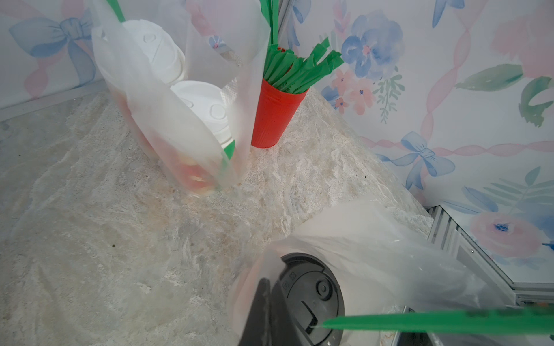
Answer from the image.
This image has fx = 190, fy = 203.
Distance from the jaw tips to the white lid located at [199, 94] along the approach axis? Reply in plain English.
Counting only the direction the gripper points, the white lid located at [199, 94] is ahead of the jaw tips by 6.3 inches.
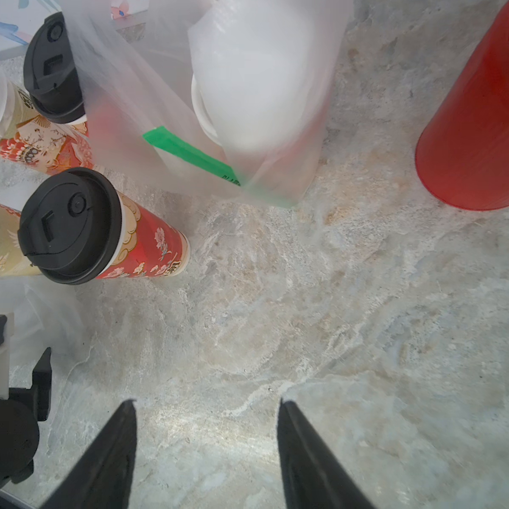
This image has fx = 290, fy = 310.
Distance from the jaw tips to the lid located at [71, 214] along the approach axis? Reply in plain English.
Counting only the direction the gripper points, the lid located at [71, 214] is ahead of the jaw tips by 5.7 inches.
